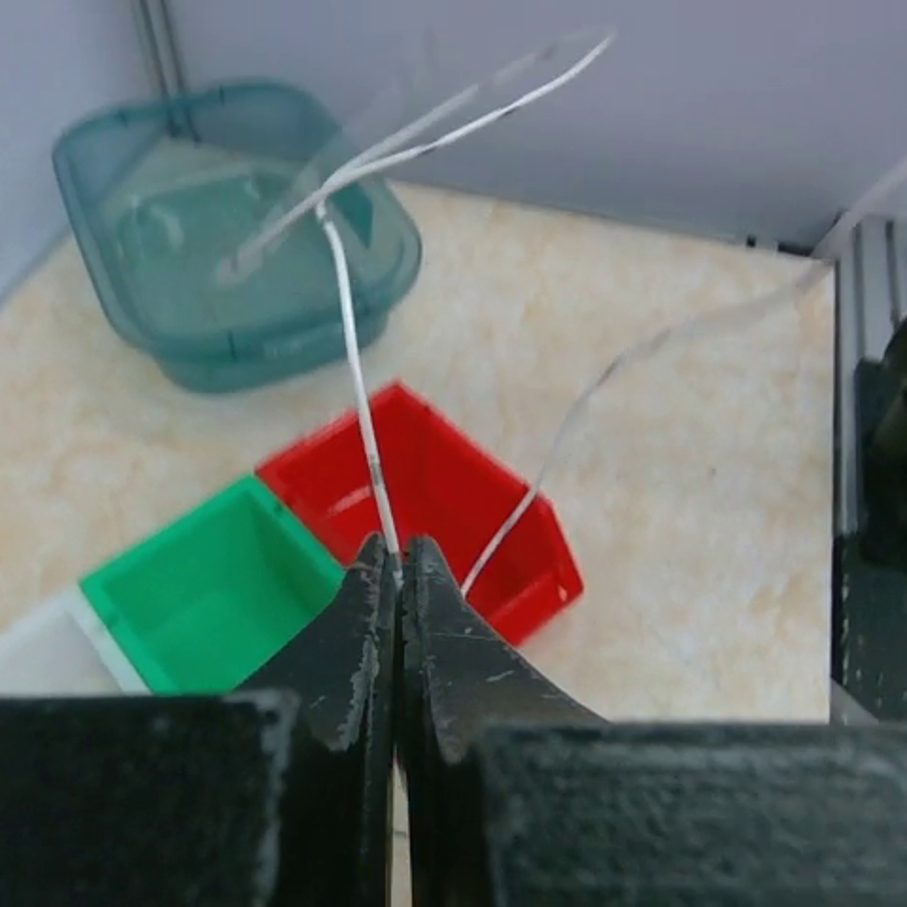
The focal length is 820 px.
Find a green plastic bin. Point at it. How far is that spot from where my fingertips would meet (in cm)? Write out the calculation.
Where the fingertips would meet: pixel (400, 559), depth ≈ 14.9 cm
Green plastic bin: pixel (212, 594), depth ≈ 53.2 cm
Ahead = object depth - fingertip depth = 53.2 - 14.9 = 38.3 cm
Right of the fingertips ≈ -12.3 cm
Down from the fingertips ≈ 7.2 cm
Distance = sqrt(ahead^2 + right^2 + down^2) = sqrt(38.3^2 + (-12.3)^2 + 7.2^2) = 40.9 cm
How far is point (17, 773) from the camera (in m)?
0.032
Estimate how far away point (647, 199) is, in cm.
85.1
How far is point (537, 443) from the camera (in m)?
0.622
